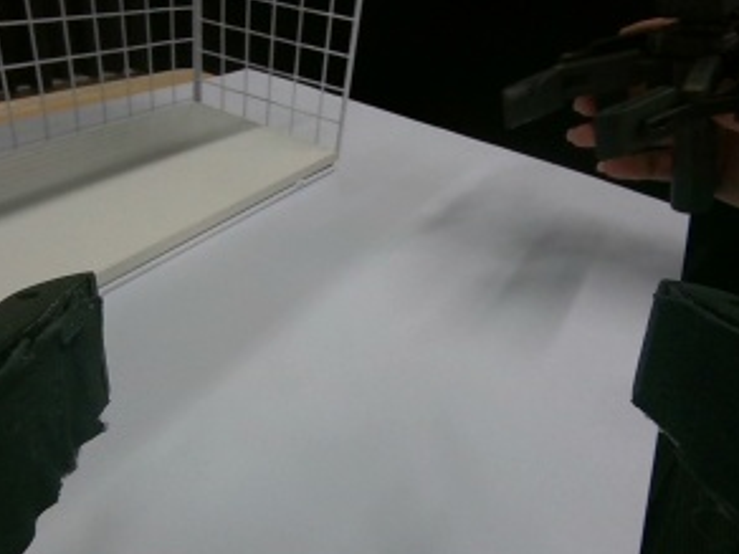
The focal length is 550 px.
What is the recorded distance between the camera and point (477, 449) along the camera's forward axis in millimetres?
238

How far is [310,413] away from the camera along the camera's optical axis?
9.31 inches

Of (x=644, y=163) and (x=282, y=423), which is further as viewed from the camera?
(x=644, y=163)

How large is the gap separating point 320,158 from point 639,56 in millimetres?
222

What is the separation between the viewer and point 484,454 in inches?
9.32

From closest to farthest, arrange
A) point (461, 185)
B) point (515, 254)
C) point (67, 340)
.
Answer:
point (67, 340)
point (515, 254)
point (461, 185)

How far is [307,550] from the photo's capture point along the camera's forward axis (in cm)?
18.6

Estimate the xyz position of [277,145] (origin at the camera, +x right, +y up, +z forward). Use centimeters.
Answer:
(-7.6, 10.7, 44.1)

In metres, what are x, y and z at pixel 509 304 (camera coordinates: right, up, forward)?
(0.083, -0.017, 0.336)

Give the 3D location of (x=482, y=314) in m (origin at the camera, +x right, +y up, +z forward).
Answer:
(0.064, -0.022, 0.322)

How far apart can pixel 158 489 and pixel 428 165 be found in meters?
0.375

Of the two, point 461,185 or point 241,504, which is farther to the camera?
point 461,185

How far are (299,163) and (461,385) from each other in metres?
0.228

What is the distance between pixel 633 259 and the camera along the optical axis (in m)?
0.415

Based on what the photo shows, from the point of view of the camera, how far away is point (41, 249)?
0.271 m

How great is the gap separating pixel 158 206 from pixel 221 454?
0.179 meters

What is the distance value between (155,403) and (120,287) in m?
0.086

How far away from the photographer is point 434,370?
275 mm

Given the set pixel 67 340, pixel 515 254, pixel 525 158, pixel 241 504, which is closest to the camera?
pixel 67 340

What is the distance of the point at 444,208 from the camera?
430 mm

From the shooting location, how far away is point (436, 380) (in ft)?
0.883

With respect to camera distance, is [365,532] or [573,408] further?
[573,408]

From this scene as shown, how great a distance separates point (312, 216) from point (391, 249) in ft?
0.203
